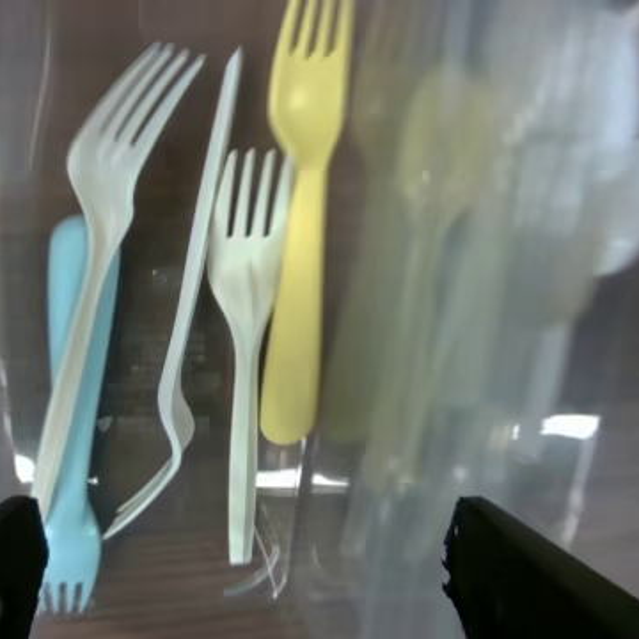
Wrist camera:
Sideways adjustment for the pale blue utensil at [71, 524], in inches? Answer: left by 2.7
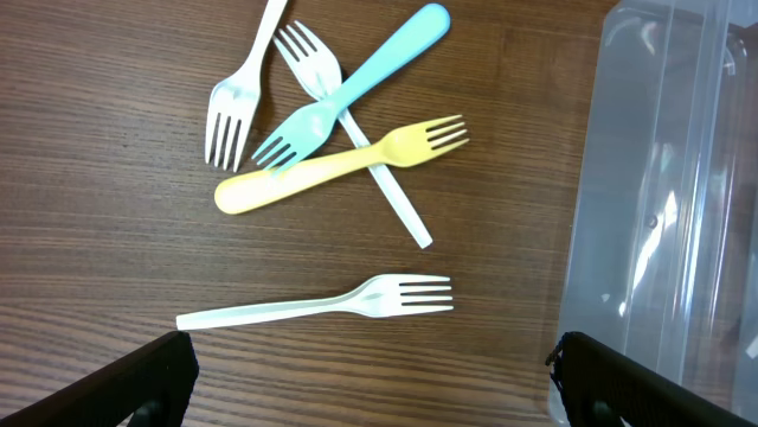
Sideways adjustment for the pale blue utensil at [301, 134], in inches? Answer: left by 1.8
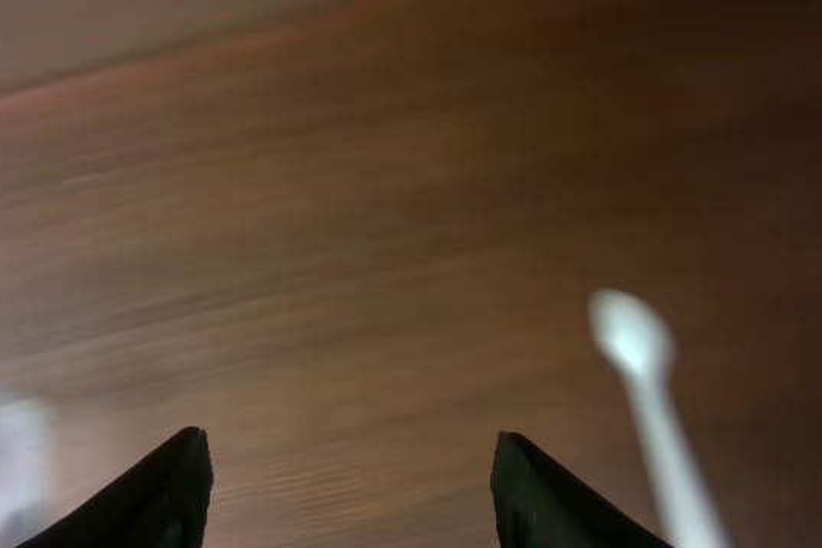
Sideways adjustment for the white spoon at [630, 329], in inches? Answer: right by 6.9
